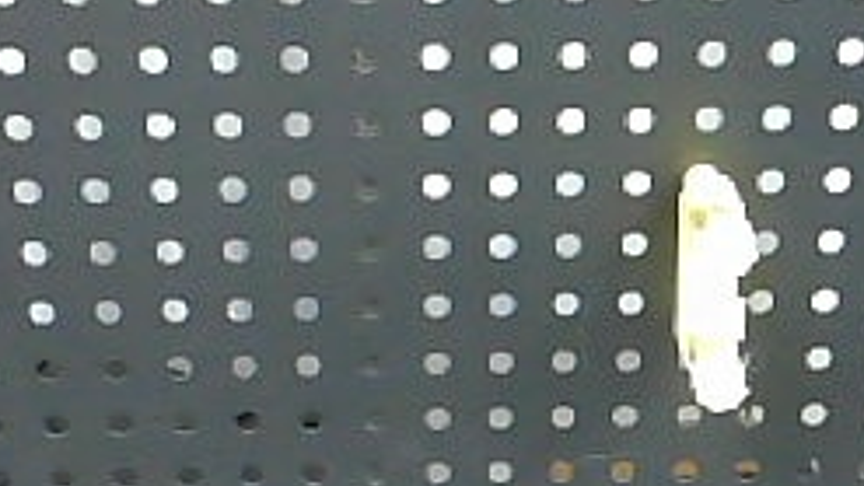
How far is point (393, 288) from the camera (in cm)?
41.6
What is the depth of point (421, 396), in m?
0.43
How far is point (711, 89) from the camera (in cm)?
39.3
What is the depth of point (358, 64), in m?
0.39
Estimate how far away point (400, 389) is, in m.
0.43
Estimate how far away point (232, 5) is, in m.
0.38
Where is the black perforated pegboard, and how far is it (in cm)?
(145, 319), 41.6 cm
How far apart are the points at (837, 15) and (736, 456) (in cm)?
11.4
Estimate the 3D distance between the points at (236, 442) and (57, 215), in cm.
7.3
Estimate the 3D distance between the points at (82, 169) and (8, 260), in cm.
3.0
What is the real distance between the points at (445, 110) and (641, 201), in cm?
5.2
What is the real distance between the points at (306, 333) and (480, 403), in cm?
4.7
